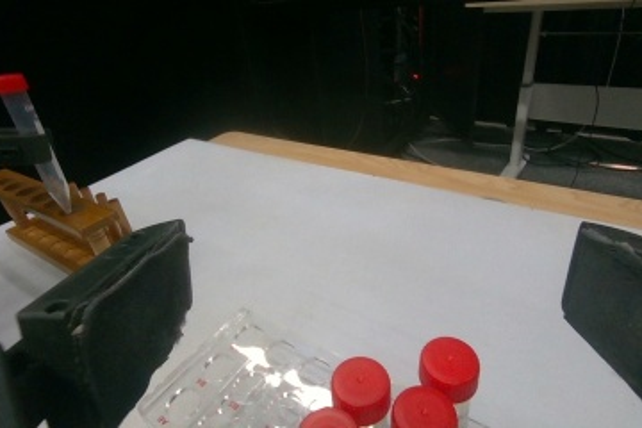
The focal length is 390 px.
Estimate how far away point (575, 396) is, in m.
0.25
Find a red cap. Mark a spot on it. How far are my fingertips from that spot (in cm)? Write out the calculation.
Where the fingertips would meet: pixel (367, 236), depth ≈ 11.2 cm
Red cap: pixel (448, 368), depth ≈ 13.5 cm
Ahead = object depth − fingertip depth = 13.5 − 11.2 = 2.3 cm
Right of the fingertips ≈ 3.0 cm
Down from the fingertips ≈ 4.8 cm
Total distance = √(ahead² + right² + down²) = √(2.3² + 3.0² + 4.8²) = 6.1 cm
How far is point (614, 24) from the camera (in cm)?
150.0
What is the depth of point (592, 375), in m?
0.26
